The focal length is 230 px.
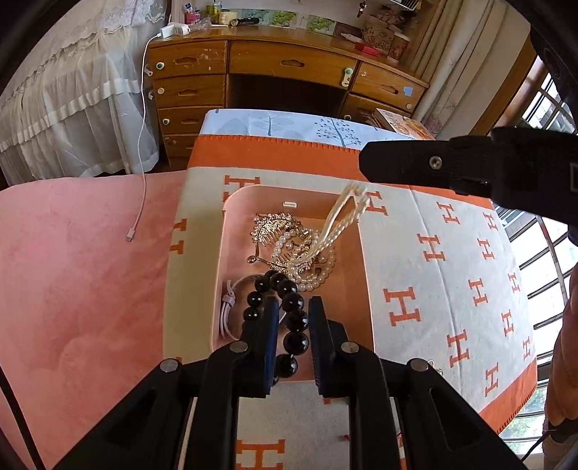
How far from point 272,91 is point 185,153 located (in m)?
0.55

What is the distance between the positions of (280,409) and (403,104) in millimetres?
1125

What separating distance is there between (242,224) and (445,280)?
0.920ft

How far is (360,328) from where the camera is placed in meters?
0.18

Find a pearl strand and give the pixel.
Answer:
(339,218)

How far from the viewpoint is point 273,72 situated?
0.73 meters

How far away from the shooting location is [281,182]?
29.2 cm

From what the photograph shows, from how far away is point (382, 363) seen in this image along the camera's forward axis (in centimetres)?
7.0

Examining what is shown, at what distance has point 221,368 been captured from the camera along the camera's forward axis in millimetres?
65

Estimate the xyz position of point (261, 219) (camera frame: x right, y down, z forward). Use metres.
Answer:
(-0.029, -0.017, 0.240)

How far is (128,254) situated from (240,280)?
0.878 ft

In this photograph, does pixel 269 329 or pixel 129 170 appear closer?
pixel 269 329

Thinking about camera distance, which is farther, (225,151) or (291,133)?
(291,133)

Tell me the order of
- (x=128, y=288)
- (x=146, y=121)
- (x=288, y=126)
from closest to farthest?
(x=128, y=288) → (x=288, y=126) → (x=146, y=121)

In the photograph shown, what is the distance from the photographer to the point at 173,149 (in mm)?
1022

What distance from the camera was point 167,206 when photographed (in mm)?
389

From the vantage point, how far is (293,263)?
0.751 feet

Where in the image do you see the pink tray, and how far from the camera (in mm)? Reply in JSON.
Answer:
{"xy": [348, 298], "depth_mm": 220}

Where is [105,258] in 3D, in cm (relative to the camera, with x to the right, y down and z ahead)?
(-33.6, 3.7, 31.5)
